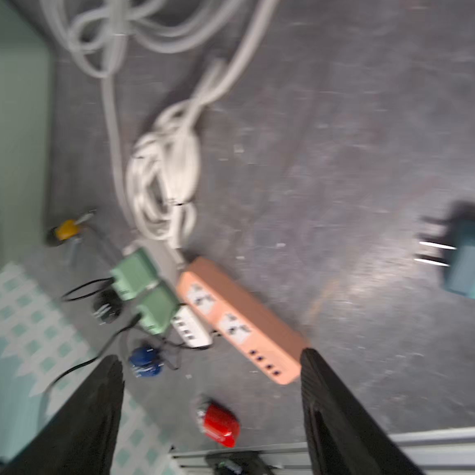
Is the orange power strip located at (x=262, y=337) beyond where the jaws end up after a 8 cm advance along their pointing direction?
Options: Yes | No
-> Yes
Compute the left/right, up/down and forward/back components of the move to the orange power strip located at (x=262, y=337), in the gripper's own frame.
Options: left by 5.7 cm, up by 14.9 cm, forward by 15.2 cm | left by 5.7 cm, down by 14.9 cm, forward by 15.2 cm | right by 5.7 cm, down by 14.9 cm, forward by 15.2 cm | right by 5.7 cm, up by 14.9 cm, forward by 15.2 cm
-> right by 5.7 cm, down by 14.9 cm, forward by 15.2 cm
